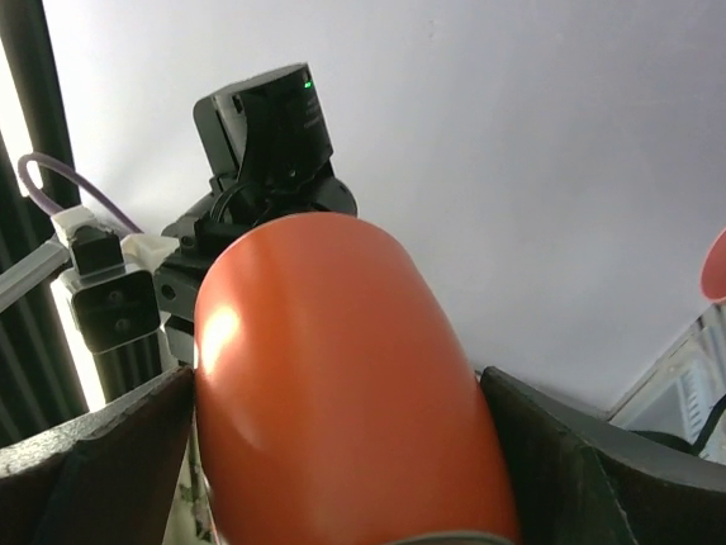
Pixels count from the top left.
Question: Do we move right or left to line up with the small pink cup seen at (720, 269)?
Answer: Right!

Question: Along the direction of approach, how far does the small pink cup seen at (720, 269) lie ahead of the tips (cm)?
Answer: I'd say 21 cm.

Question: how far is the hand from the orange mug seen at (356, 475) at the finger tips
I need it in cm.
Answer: I estimate 6 cm.

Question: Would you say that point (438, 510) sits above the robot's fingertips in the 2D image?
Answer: No.

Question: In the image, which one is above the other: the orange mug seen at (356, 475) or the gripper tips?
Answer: In the image, the gripper tips are above the orange mug seen at (356, 475).

